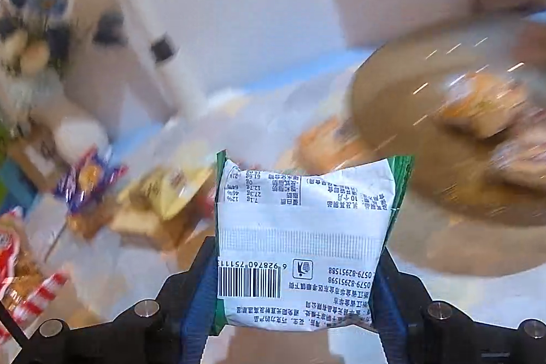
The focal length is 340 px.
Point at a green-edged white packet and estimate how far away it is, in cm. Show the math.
Location: (299, 243)
Opposite edges: (217, 240), (384, 244)
Span in pixels = sqrt((384 - 217)^2 + (244 - 240)^2) = 167 px
Actual span ≈ 5.3 cm
Depth = focal length * actual span / span in pixels = 340 * 5.3 / 167 = 10.8 cm
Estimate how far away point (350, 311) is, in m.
0.100
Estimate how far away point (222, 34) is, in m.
0.484
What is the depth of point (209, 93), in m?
0.541
